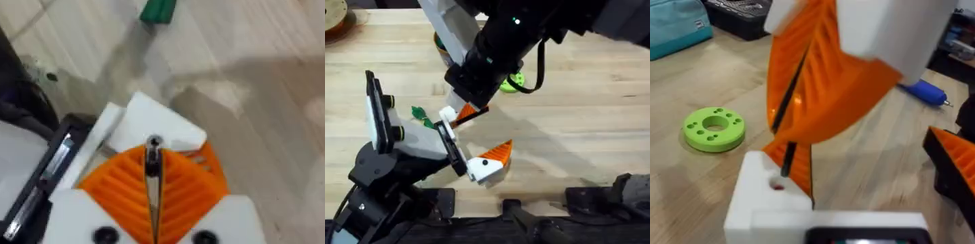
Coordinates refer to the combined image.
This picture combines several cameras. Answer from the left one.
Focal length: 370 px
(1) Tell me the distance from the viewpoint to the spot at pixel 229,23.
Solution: 37.1cm
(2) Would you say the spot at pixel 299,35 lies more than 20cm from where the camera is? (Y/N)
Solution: Y
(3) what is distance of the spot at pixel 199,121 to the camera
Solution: 39.1cm
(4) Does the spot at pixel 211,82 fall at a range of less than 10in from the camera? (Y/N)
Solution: N
